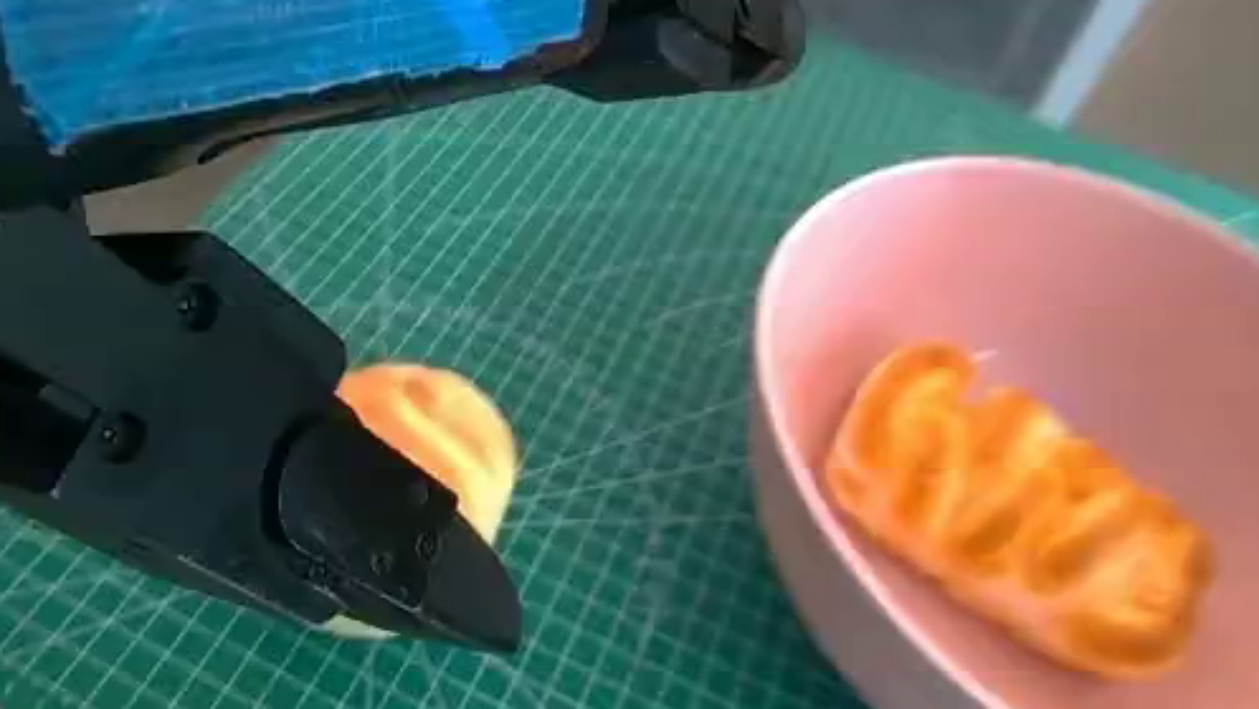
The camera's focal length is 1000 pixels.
Q1. Would the golden twisted loaf @ (979,489) make it through a 0.08 m-wide passage?
A. No
B. Yes
A1. B

Q2. How far is the golden twisted loaf @ (979,489) from where the picture was taken?
A. 0.135 m
B. 0.560 m
C. 0.275 m
D. 1.142 m
A2. C

Q3. distance from camera to the bowl @ (1242,396)?
A. 1.394 m
B. 0.505 m
C. 0.304 m
D. 0.839 m
A3. C

